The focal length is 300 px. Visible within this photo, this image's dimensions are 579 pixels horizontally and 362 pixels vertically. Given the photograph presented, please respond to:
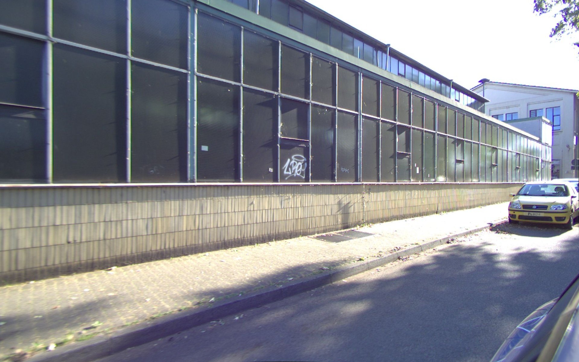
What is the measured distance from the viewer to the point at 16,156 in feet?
12.8

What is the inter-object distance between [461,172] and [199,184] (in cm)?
1237

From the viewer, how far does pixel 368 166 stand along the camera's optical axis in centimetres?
887

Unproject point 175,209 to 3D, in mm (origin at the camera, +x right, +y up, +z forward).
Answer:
(-1885, -526, 5110)

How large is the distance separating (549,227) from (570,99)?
3662 cm

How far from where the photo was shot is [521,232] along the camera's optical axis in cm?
846

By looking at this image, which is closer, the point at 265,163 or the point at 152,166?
the point at 152,166

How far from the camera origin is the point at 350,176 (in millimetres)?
8322

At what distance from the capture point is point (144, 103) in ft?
16.2

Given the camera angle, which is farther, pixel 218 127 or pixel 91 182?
pixel 218 127

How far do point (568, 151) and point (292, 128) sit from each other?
42.7 m

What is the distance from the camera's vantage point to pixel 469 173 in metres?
14.0

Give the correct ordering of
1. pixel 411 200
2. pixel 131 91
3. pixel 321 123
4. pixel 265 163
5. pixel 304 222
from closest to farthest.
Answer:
pixel 131 91 < pixel 265 163 < pixel 304 222 < pixel 321 123 < pixel 411 200

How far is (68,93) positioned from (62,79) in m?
0.18

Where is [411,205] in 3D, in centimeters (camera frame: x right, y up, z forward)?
(436, -93, 1035)

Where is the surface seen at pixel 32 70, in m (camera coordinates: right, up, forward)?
(-3.36, 1.36, 3.97)

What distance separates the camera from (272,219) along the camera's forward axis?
6437mm

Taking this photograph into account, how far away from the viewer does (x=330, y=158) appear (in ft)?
25.5

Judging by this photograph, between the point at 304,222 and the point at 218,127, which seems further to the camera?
the point at 304,222

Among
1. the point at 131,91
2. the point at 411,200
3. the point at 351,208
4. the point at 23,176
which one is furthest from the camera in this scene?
the point at 411,200

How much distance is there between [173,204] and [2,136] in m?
2.32

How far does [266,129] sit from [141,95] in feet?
8.27

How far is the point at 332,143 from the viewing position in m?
7.81
